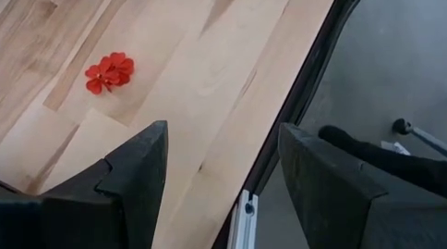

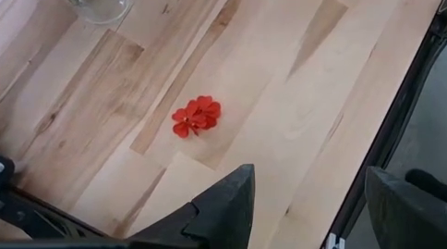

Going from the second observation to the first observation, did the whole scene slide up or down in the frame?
up
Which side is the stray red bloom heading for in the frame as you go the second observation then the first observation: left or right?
left
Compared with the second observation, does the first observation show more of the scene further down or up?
down
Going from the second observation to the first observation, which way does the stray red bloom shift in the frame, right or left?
left
